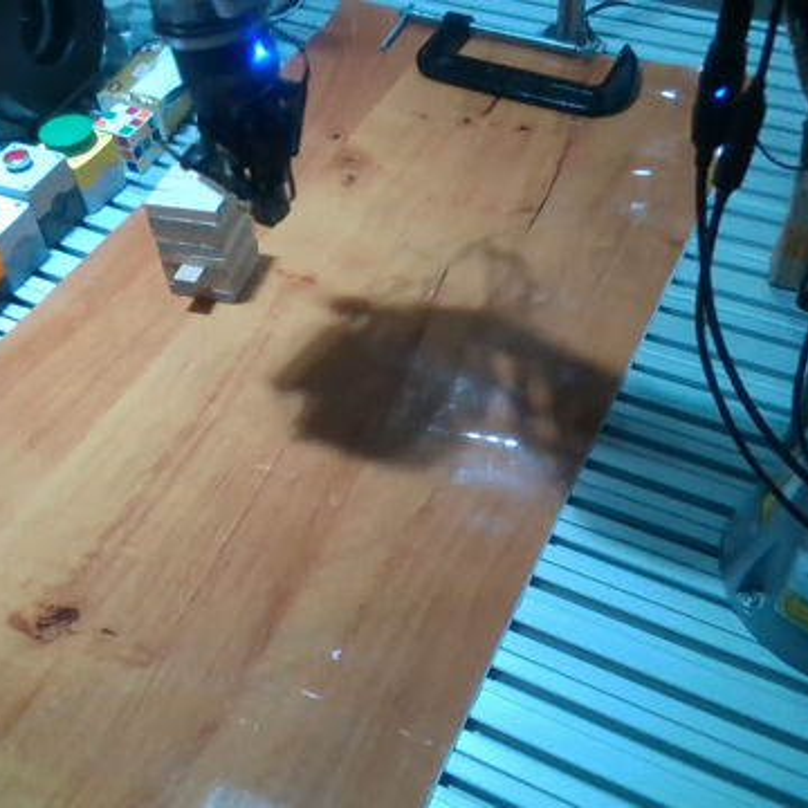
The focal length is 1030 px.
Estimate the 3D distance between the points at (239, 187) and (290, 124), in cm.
7.5
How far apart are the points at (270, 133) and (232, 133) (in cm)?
3.9
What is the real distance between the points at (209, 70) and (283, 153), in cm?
12.2
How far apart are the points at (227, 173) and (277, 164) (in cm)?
5.7
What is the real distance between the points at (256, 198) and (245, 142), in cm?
5.7
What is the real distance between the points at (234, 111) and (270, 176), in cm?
8.1
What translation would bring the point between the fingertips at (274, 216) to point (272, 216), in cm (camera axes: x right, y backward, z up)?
0.1, 1.8, -0.3
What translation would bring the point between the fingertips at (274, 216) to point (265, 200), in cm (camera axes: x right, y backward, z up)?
-0.4, 2.8, 0.8
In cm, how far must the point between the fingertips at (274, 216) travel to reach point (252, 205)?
3.0
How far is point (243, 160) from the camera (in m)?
0.822
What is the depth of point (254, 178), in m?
0.828
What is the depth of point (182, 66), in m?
0.755
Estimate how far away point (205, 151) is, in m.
0.784
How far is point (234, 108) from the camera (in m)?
0.785
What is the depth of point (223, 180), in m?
0.799
